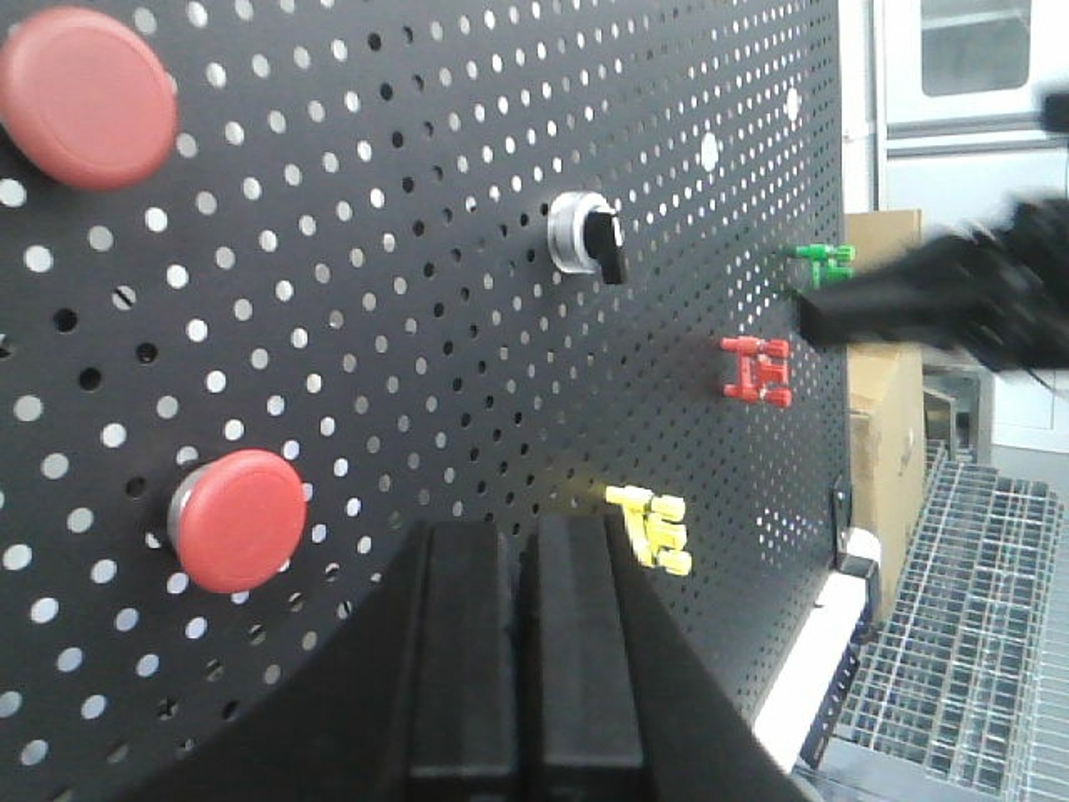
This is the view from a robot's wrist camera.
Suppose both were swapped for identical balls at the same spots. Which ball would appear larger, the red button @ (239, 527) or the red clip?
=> the red button
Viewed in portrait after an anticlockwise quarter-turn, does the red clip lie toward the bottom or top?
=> top
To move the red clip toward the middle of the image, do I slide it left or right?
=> left
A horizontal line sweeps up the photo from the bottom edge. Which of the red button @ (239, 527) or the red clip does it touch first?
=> the red button
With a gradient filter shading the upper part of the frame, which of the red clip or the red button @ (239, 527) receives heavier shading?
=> the red clip
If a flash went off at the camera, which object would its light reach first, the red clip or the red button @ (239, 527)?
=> the red button
